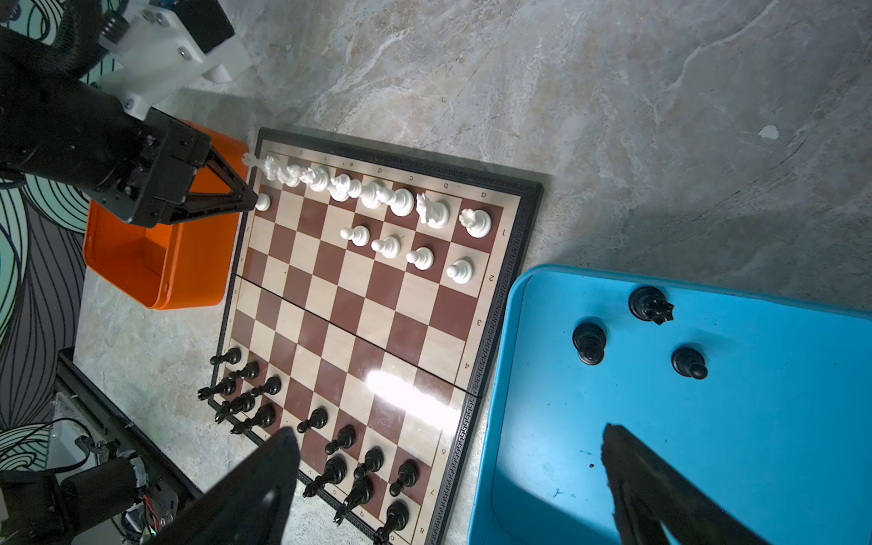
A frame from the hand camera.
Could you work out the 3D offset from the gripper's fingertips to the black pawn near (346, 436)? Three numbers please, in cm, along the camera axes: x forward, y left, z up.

(15.9, 8.2, -8.0)

